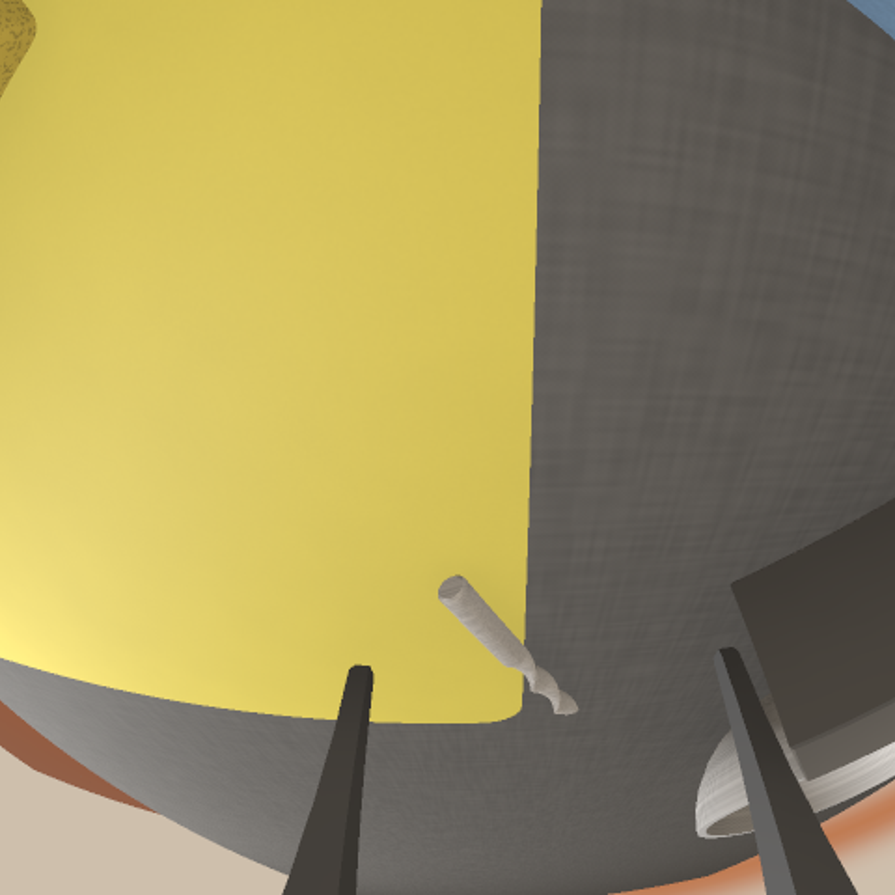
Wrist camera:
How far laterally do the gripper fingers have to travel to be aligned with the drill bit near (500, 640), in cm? Left by 1.1 centimeters.
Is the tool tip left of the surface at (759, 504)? Yes.
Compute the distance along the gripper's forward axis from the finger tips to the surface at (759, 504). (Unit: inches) 0.2 inches.
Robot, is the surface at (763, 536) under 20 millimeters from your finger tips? No.
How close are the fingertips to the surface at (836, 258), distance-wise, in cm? 10.7 centimeters.
